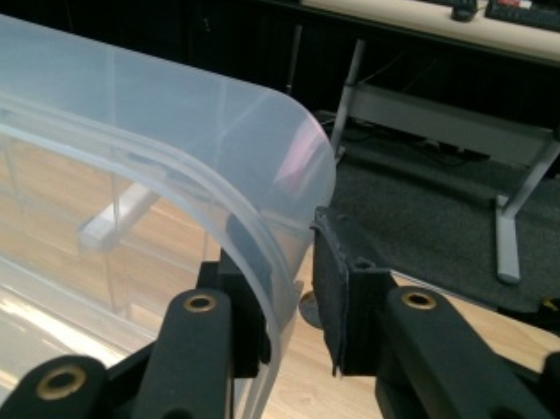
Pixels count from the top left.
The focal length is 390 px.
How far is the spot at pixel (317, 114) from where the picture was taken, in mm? 2105
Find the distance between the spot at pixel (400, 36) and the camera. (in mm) 907
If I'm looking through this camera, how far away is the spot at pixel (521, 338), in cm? 41.3
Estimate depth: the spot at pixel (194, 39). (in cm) 158.0
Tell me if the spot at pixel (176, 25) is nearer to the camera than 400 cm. yes
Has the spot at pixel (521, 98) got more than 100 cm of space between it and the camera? yes
